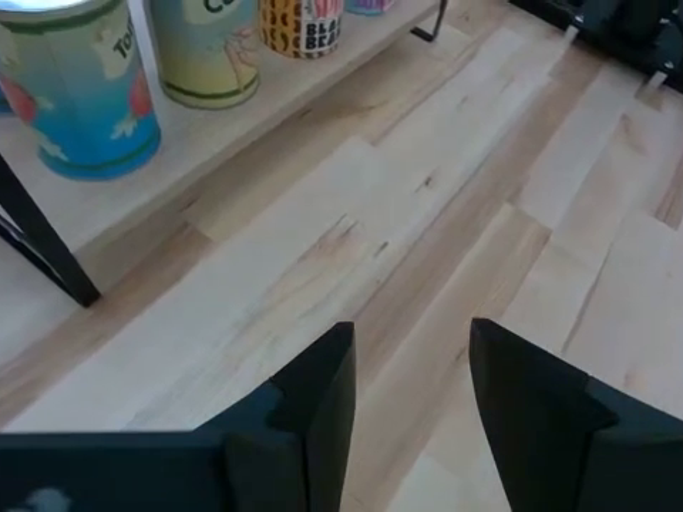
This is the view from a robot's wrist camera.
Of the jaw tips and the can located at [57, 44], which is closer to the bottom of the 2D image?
The jaw tips
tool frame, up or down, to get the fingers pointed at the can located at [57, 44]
Up
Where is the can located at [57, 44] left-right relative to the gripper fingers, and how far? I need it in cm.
Left by 14.3 cm
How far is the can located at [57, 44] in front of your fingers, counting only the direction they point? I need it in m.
0.116 m
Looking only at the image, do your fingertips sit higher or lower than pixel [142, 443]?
Higher
